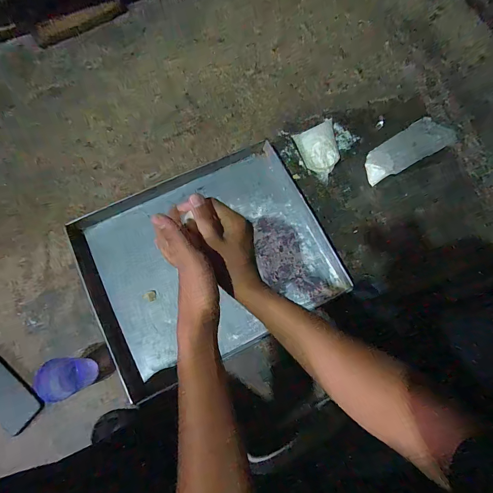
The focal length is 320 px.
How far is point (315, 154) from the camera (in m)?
0.76
